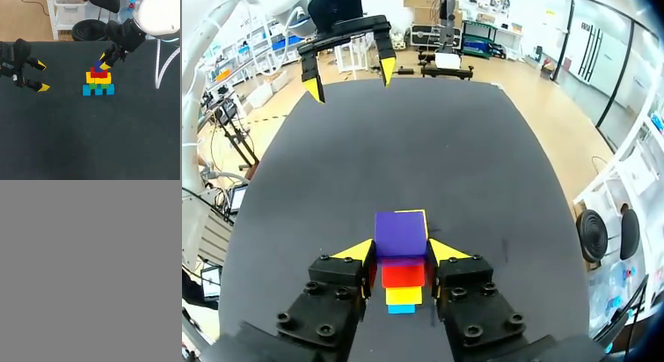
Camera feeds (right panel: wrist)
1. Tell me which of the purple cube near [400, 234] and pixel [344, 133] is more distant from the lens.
pixel [344, 133]
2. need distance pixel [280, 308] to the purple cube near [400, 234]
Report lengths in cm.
25.4
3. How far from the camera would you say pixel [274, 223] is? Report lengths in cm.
23.7
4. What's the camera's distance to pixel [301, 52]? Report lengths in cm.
16.7
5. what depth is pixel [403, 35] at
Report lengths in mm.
2796
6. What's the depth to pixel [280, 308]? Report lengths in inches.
6.4
